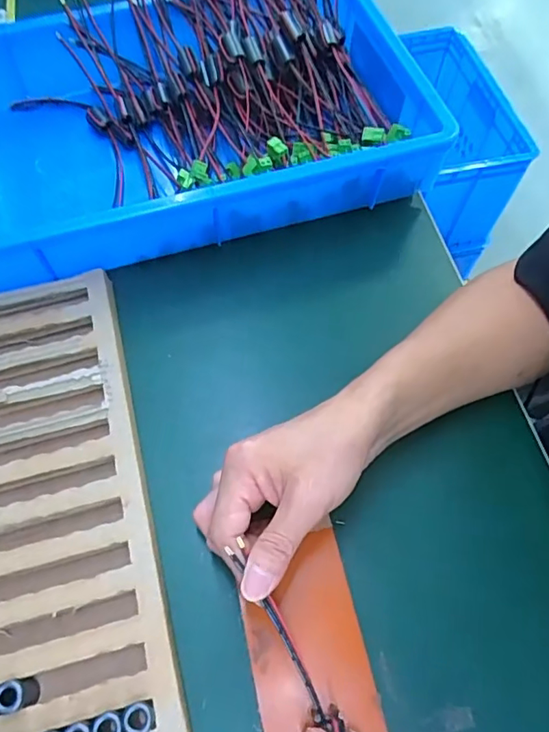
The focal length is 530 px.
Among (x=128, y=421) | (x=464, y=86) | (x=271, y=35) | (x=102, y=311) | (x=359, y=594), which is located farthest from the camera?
(x=464, y=86)

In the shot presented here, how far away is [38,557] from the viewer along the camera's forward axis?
34.3 cm

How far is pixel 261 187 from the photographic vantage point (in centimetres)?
43.3

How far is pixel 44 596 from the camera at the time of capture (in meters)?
0.330

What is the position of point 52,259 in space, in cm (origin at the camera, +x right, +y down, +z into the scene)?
(-18.4, -8.8, 43.9)

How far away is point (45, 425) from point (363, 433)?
23.5 cm

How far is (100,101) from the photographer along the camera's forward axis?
55.4 cm

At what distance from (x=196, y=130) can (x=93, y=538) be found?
0.392m

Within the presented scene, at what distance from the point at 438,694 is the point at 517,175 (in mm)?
909

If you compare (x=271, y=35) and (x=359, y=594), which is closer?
(x=359, y=594)

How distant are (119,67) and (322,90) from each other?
0.679 ft

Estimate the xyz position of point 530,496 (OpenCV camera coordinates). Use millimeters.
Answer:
(185, 95, 392)

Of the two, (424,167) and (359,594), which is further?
(424,167)

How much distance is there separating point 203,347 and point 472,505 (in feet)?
0.789

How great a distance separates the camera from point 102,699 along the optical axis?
0.306 metres

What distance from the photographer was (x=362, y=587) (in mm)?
358

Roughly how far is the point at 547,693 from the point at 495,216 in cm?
93.2

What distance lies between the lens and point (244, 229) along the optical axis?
0.487 metres

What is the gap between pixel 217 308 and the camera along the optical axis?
0.464 m

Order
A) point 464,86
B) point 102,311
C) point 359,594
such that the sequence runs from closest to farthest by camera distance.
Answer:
point 359,594 → point 102,311 → point 464,86

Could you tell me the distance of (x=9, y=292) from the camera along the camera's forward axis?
0.438 metres

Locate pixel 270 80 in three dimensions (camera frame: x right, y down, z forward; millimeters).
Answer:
(-5, -275, 528)

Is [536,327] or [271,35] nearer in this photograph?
[536,327]
